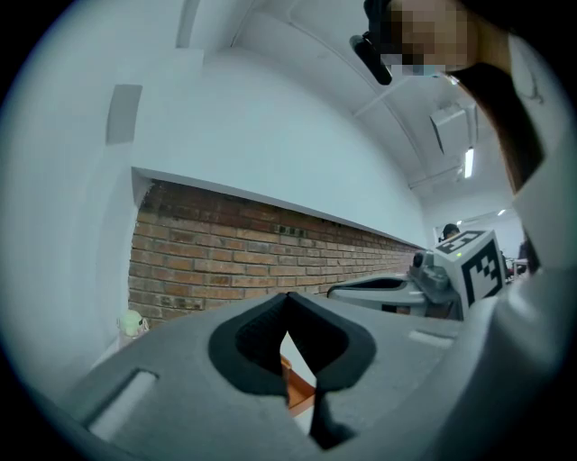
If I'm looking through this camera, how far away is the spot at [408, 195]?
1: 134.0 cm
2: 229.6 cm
2
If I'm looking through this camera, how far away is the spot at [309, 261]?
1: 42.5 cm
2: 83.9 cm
2
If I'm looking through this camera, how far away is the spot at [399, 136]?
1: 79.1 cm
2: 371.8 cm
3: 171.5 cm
3
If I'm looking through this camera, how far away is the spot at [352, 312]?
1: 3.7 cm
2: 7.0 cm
2
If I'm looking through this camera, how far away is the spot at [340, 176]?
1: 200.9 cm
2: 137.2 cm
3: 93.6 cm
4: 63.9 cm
3
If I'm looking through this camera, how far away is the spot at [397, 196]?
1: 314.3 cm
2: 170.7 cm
2
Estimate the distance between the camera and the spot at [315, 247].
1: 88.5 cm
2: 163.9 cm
1
